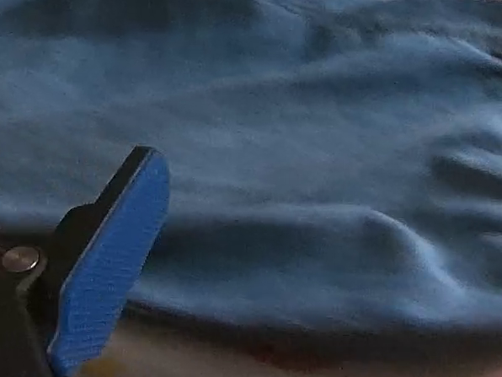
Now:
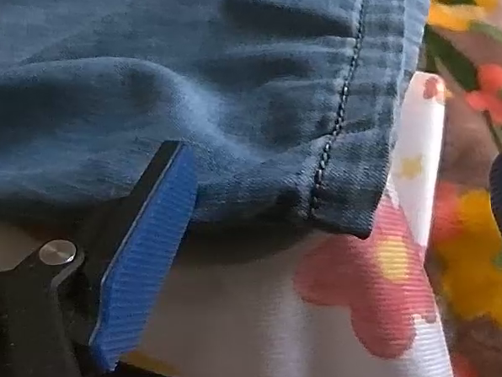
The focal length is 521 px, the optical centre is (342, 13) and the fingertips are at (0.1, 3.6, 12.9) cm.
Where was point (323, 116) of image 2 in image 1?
out of view
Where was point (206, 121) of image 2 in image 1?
[438, 268]
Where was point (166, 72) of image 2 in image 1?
[395, 222]
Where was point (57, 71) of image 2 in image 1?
[290, 214]
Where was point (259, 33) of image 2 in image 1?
[463, 191]
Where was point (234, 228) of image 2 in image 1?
[459, 354]
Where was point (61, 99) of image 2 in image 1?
[291, 238]
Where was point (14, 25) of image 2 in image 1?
[204, 145]
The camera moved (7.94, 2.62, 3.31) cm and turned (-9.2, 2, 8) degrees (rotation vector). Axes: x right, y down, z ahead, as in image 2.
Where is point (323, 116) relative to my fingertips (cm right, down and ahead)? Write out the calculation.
In image 1: out of view, so can't triangulate
Estimated depth ≈ 15.0 cm
Right of the camera = (x - centre x) · depth / focal length = (323 - 342) · 15.0 / 521 = -0.5 cm
Down from the camera = (y - centre y) · depth / focal length = (116 - 13) · 15.0 / 521 = 3.0 cm
From the fingertips = (right, down, depth) - fingertips = (-0.5, 3.0, 15.0) - (0.1, 3.6, 12.9) = (-0.6, -0.6, 2.1) cm
Between the fingers? no
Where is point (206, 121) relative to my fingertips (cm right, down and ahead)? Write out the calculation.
In image 1: (438, 268)
Lens distortion: too large to triangulate
Estimated depth ≈ 14.9 cm
Right of the camera ≈ -4.0 cm
Down from the camera ≈ 3.2 cm
From the fingertips = (right, down, depth) - fingertips = (-4.0, 3.2, 14.9) - (0.1, 3.6, 12.9) = (-4.1, -0.4, 2.0) cm
Between the fingers? no
